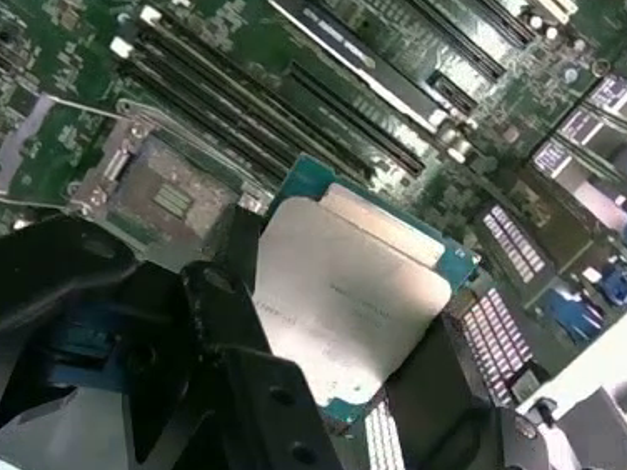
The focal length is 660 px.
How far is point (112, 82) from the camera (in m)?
0.346
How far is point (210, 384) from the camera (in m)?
0.090
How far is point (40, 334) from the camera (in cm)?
9.7
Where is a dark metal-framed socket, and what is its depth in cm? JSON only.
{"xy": [160, 192], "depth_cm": 37.2}
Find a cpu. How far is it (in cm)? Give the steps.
Position in the image: (351, 294)
Endpoints: (258, 247), (415, 344)
Apparent span = sqrt((415 - 258)^2 + (344 - 247)^2) = 185 px
Real span: about 4.1 cm
Depth = focal length * real span / apparent span = 660 * 4.1 / 185 = 14.6 cm
